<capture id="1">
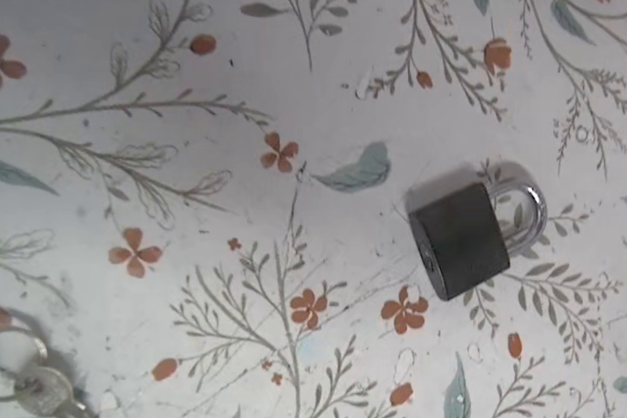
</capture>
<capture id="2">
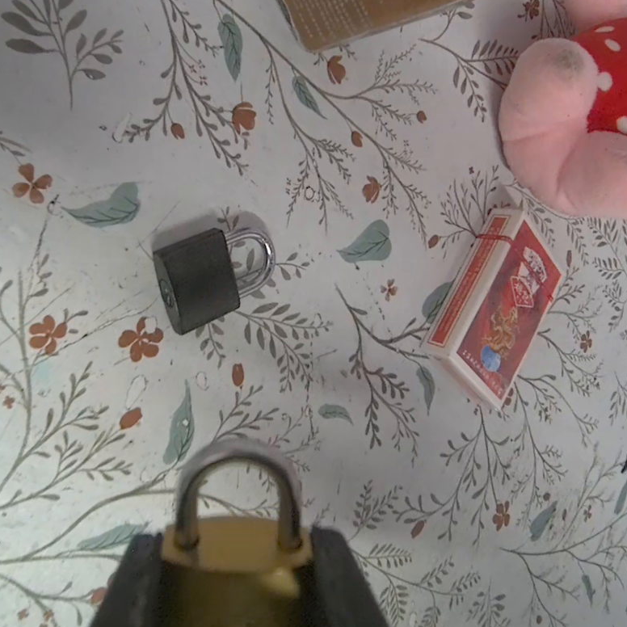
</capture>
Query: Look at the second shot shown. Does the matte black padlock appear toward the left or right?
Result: left
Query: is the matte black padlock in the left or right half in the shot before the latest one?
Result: right
